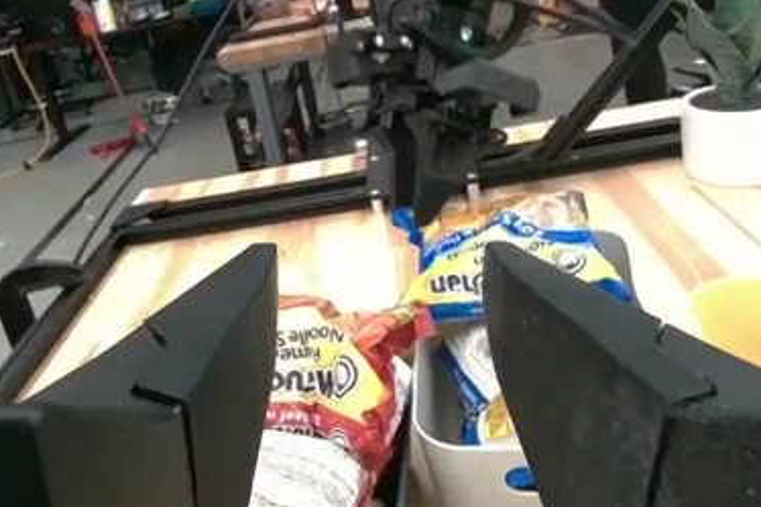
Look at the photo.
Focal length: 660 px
Lining up the fingers on the red-and-yellow Maruchan packet means moving them 0.1 cm left and 16.2 cm down.
The remaining forward travel before the fingers are even with the red-and-yellow Maruchan packet is 16.4 cm.
